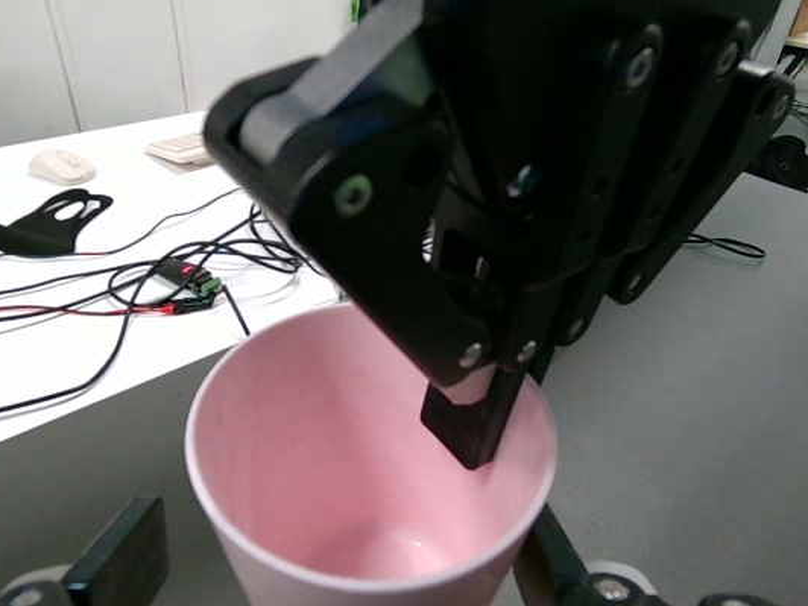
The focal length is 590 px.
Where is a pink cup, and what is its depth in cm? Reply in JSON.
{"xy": [369, 547], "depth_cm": 20.8}
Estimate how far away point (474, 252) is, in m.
0.126
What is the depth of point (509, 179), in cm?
10.8
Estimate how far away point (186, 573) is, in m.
0.393
